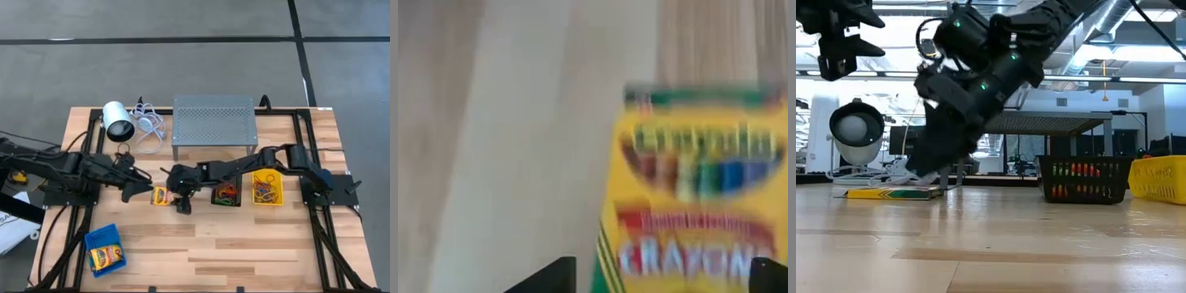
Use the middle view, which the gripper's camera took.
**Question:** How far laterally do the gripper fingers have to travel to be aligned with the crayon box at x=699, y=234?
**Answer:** right: 0.011 m

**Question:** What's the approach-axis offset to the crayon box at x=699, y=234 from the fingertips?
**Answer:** 0.010 m

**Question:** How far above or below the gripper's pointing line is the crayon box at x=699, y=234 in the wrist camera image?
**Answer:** up: 0.007 m

